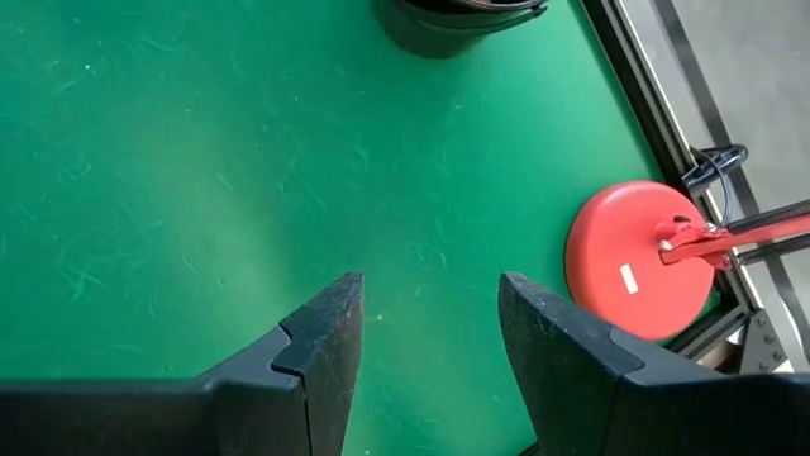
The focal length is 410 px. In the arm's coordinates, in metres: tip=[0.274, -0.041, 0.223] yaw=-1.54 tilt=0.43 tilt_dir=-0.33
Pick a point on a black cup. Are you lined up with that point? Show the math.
Black cup: pixel (434, 27)
Going straight down, the gripper lands at: (369, 258)
Gap right in the picture ~ 0.035 m
Gap up in the picture ~ 0.156 m
Picture right, in the arm's axes = (cos(yaw), sin(yaw)) = (cos(-1.54), sin(-1.54)) = (0.031, -1.000)
Picture up, in the arm's axes = (-sin(yaw), cos(yaw)) = (1.000, 0.031)
Move = gap right * picture right + gap up * picture up = 0.035 * (0.031, -1.000) + 0.156 * (1.000, 0.031) = (0.157, -0.030) m
New position = tip + move = (0.274, -0.041) + (0.157, -0.030) = (0.431, -0.071) m
Distance to move = sqrt(0.157**2 + (-0.030)**2) = 0.160 m
Lined up (within 0.02 m)? 0.160 >= 0.02, so no
